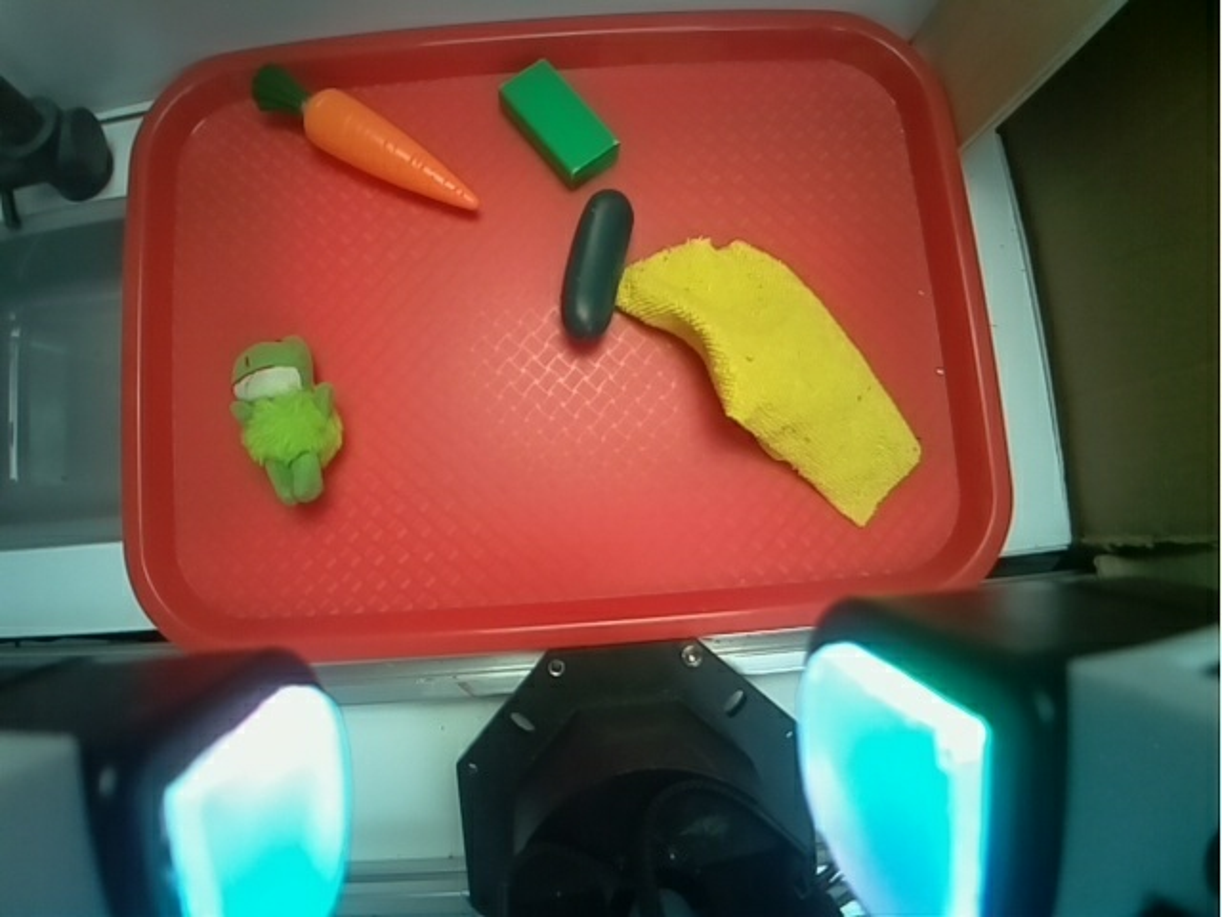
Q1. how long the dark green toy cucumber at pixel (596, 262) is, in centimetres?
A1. It comes to about 7 cm.

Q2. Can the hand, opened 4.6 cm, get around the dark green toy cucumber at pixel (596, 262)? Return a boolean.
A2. true

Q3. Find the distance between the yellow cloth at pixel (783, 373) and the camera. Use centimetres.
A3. Close to 26 cm.

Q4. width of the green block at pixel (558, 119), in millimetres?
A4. Around 33 mm across.

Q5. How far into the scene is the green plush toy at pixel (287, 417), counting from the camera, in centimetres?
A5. About 26 cm.

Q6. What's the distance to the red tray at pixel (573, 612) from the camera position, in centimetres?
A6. About 27 cm.

